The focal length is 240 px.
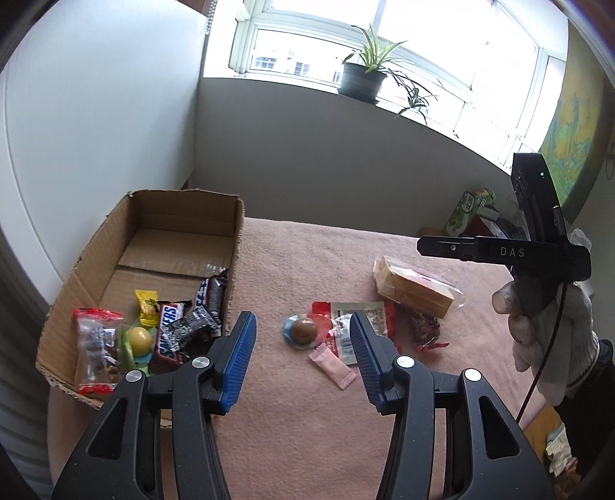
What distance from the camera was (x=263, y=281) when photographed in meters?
0.281

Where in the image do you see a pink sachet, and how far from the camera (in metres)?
(333,365), 0.214 metres

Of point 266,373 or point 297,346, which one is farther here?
point 297,346

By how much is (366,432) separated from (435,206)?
99.9 cm

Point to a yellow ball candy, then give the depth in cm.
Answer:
(139, 339), 16.2 cm

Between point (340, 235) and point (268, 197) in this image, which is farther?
point (268, 197)

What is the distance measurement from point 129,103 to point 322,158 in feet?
2.021

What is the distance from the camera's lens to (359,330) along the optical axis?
10.0 centimetres

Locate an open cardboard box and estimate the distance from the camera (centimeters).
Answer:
[185, 215], 29.1 centimeters

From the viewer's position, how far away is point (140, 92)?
0.845 feet

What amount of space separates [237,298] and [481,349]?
35.5 cm

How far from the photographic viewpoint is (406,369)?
70mm

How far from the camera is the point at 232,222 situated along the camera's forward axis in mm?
307

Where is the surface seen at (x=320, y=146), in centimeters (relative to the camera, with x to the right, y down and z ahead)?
(5.6, -35.6, 71.4)

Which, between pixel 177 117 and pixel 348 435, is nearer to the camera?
pixel 348 435

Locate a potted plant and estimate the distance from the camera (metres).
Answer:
(363, 77), 0.560 metres

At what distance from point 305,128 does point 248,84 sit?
230 mm

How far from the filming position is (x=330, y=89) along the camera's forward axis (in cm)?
62.8

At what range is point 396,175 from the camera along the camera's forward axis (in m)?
0.811

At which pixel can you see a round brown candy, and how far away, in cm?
(304,331), 22.9 cm

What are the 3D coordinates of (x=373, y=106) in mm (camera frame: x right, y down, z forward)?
(225, -479, 626)

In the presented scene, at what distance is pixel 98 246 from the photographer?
19.3 cm
